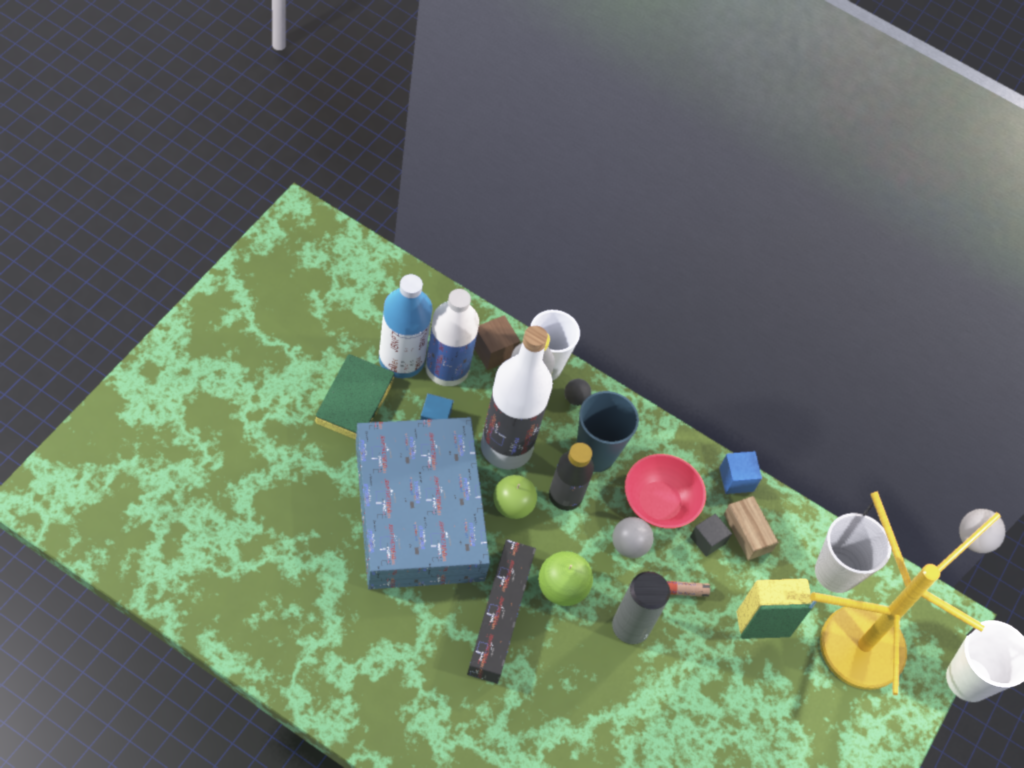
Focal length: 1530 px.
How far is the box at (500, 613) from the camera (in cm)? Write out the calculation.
Actual size ~ 19.3 cm
Endpoints: (482, 679), (521, 544)
Apparent size = sqrt((521 - 482)**2 + (679 - 544)**2) = 141 px
Depth = focal length * actual size / apparent size = 1530 * 19.3 / 141 = 209.4 cm
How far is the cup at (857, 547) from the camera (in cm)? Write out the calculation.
Actual size ~ 10.7 cm
Endpoints: (840, 592), (869, 517)
Apparent size = sqrt((869 - 840)**2 + (592 - 517)**2) = 80 px
Depth = focal length * actual size / apparent size = 1530 * 10.7 / 80 = 204.6 cm
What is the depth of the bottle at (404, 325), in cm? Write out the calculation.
Actual size ~ 6.6 cm
Endpoints: (382, 324), (429, 328)
Apparent size = sqrt((429 - 382)**2 + (328 - 324)**2) = 47 px
Depth = focal length * actual size / apparent size = 1530 * 6.6 / 47 = 214.9 cm
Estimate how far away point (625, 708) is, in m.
2.03
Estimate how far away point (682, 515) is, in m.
2.17
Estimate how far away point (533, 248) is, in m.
2.78
